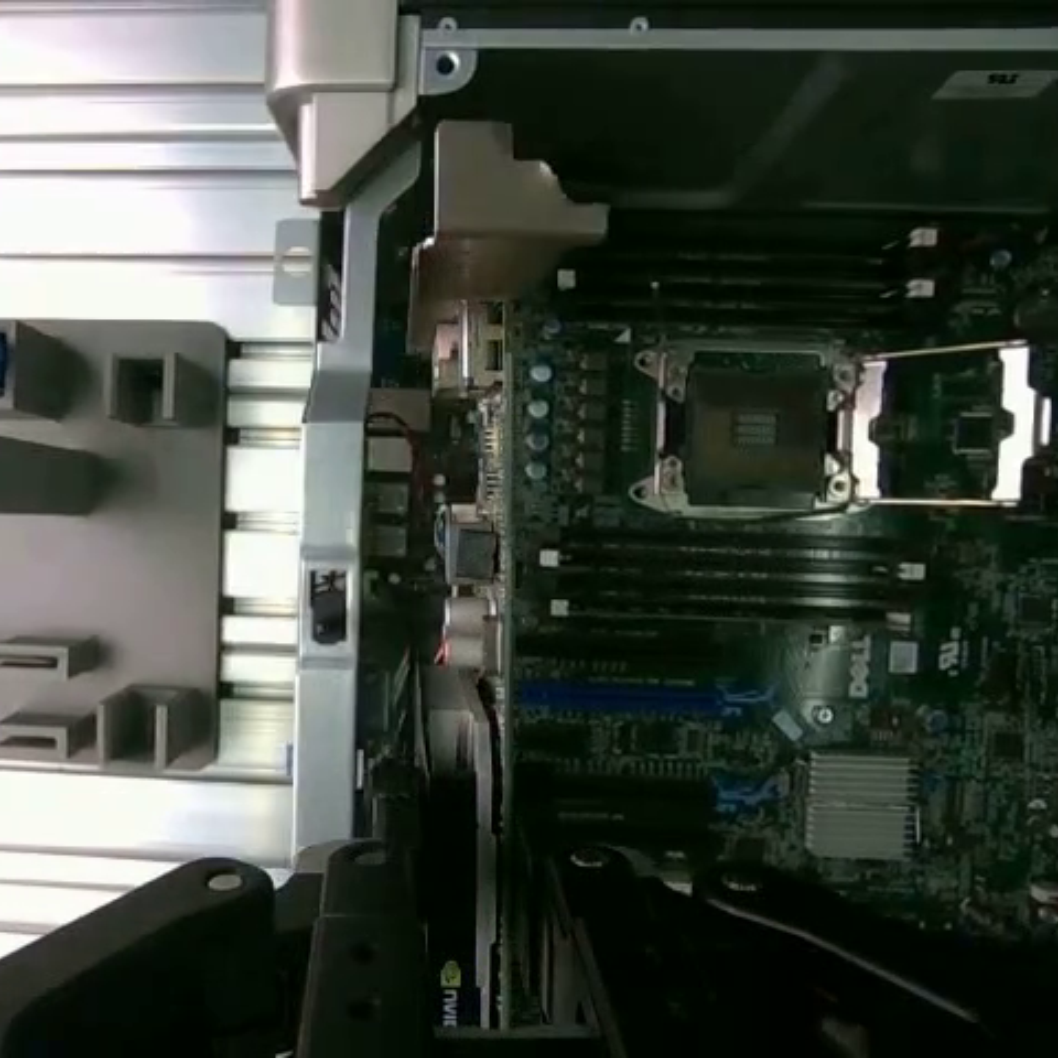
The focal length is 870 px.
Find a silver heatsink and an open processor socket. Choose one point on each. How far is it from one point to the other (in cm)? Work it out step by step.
Silver heatsink: pixel (860, 805), depth ≈ 36.3 cm
Open processor socket: pixel (748, 419), depth ≈ 36.7 cm
Gap in the image plane ≈ 17.0 cm
Depth gap = 36.7 - 36.3 = 0.4 cm
Total distance = √(gap in the image plane² + depth gap²) = √(17.0² + 0.4²) = 17.0 cm
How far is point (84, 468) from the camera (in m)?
0.398
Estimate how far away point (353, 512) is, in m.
0.231
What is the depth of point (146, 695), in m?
0.395
